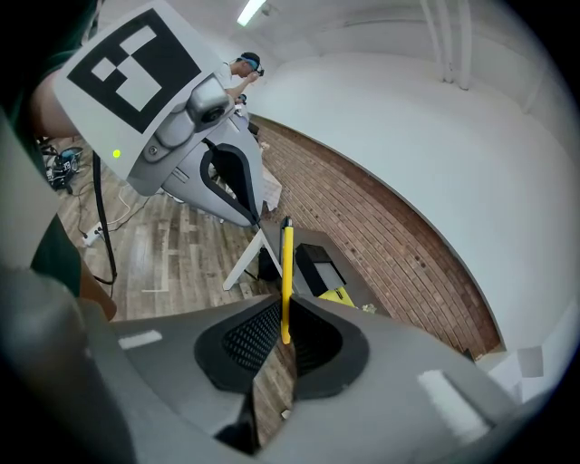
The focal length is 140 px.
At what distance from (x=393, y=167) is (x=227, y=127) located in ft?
3.985

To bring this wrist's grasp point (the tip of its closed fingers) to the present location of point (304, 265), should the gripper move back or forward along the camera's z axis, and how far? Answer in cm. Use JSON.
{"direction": "forward", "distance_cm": 51.8}

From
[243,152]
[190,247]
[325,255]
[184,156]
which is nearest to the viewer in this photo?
[184,156]

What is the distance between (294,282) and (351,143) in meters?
1.288

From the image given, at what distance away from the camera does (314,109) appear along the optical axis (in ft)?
4.529

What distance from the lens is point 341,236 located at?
1.246 meters

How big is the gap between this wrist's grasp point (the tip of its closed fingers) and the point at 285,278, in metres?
0.013

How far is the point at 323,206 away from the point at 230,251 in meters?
1.100

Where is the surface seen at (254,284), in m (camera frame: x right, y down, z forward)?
(-0.342, 0.556, 1.286)

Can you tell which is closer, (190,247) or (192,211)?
(190,247)

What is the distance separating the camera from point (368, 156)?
0.998 metres

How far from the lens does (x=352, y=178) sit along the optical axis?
4.029ft

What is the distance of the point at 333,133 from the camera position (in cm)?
122.5

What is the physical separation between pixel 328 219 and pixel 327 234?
0.148 m

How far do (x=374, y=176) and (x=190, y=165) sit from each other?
124.5 centimetres

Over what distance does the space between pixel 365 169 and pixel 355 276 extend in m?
0.898

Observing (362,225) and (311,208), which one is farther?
(311,208)

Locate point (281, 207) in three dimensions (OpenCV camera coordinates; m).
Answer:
(-0.097, -0.273, 1.826)

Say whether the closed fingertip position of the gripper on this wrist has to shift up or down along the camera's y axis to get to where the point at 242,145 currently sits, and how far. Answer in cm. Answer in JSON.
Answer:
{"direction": "up", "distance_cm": 13.2}

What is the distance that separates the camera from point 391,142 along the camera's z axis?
2.764 ft

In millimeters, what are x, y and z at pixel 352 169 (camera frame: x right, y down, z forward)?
(637, -578, 1227)

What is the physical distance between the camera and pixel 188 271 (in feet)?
3.164

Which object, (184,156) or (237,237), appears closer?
(184,156)

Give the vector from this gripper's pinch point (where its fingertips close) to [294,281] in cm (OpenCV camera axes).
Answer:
(3.4, 17.4, 45.7)

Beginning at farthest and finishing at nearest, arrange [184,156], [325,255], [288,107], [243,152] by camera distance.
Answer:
[288,107] → [325,255] → [243,152] → [184,156]

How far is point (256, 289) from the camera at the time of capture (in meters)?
1.258

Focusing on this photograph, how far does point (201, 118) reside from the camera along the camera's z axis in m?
0.072
